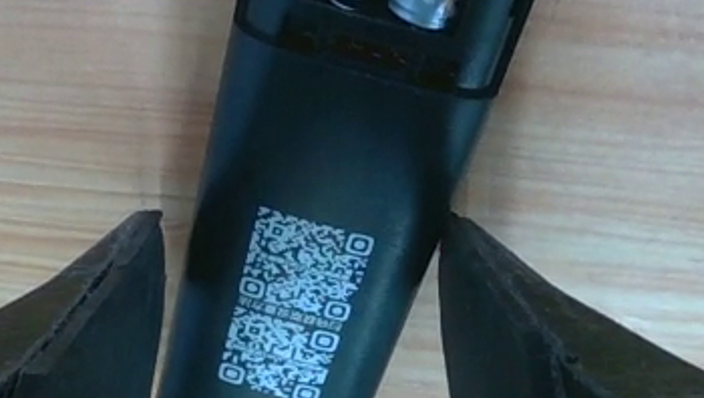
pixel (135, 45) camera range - 13.8cm.
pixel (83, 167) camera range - 15.4cm.
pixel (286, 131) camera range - 12.8cm.
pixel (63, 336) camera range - 9.0cm.
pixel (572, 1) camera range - 12.6cm.
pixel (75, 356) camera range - 8.7cm.
